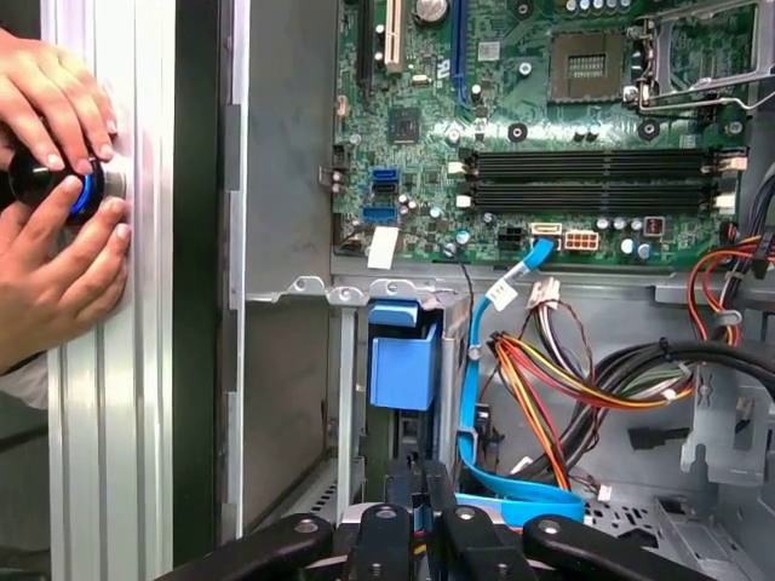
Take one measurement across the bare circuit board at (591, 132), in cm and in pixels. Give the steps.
Actual size ~ 24.3 cm
Endpoints: (335, 129), (744, 135)
Apparent size = sqrt((744 - 335)**2 + (135 - 129)**2) = 409 px
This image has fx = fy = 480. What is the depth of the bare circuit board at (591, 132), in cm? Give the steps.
Depth = focal length * actual size / apparent size = 480 * 24.3 / 409 = 28.5 cm
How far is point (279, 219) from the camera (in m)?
0.261
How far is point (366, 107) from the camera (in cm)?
31.5
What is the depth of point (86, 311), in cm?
37.9
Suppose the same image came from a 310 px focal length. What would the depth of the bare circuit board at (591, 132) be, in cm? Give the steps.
Depth = focal length * actual size / apparent size = 310 * 24.3 / 409 = 18.4 cm
